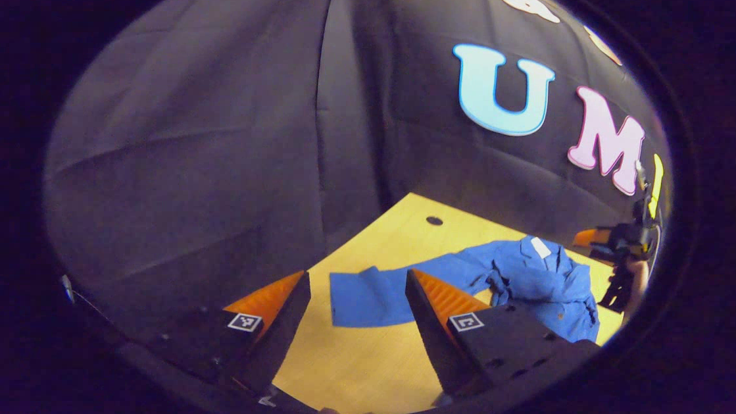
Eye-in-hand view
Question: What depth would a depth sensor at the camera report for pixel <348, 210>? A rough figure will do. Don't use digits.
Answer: eighty-nine centimetres

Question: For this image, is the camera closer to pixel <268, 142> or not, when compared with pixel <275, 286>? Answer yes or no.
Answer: no

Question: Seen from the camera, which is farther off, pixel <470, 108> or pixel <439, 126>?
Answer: pixel <439, 126>

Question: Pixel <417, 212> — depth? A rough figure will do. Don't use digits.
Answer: sixty-five centimetres

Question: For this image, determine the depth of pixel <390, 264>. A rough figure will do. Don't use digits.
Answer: forty-three centimetres

